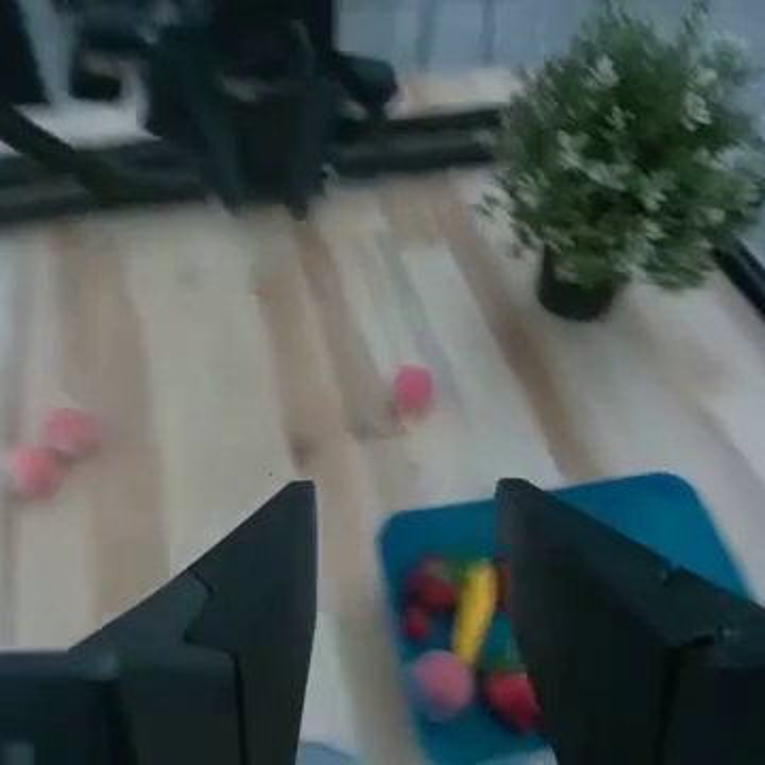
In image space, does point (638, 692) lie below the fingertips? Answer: yes
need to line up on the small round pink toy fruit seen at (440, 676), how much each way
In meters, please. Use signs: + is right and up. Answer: (0.041, -0.210)
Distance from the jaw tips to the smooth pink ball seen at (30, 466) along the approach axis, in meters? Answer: 0.315
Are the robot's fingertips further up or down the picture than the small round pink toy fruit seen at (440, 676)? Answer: up
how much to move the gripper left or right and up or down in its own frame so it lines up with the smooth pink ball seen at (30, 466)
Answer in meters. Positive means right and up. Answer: (-0.220, -0.155)
